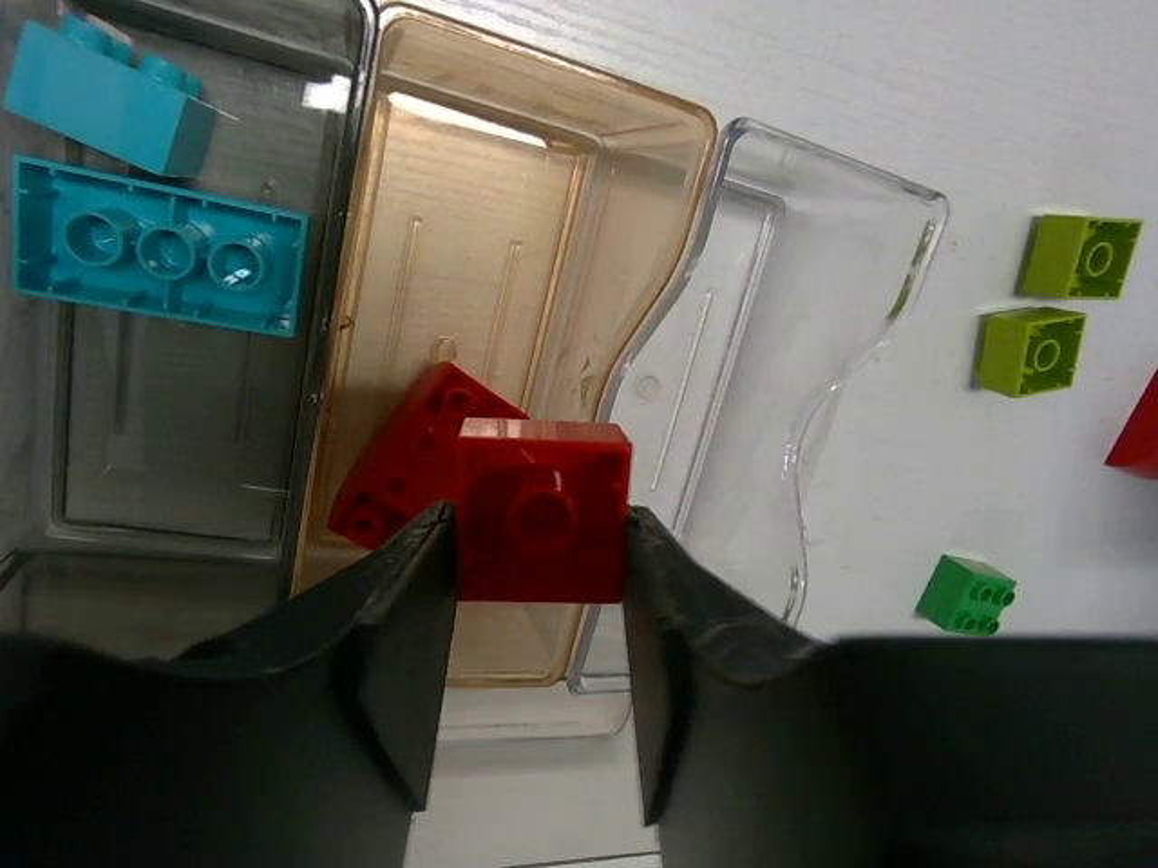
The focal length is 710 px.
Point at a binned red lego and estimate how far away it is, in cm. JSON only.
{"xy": [540, 492], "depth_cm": 13.0}
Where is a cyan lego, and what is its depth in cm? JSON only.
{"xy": [118, 243], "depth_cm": 17.2}
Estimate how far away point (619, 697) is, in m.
0.304
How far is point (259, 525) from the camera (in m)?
0.227
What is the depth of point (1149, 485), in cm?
37.5
